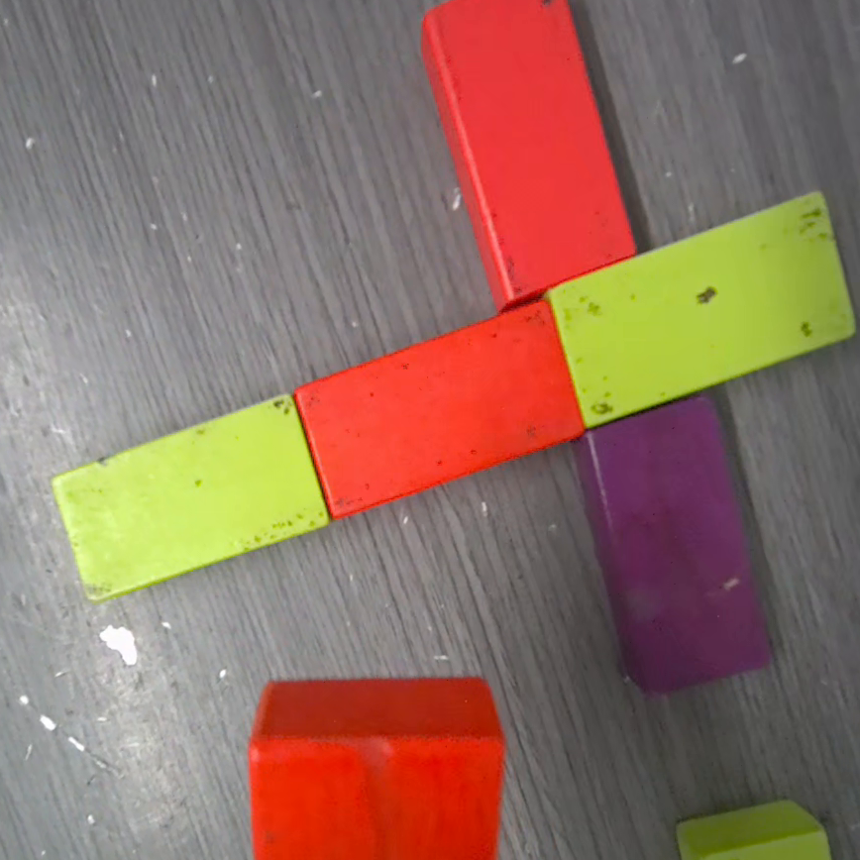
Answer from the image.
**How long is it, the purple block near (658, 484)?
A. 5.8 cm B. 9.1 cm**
A. 5.8 cm

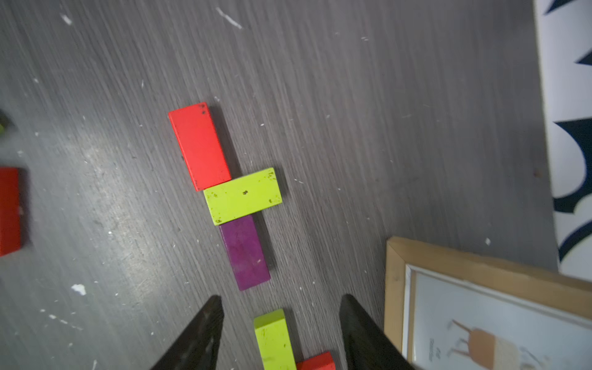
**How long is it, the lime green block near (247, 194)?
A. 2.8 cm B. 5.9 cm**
B. 5.9 cm

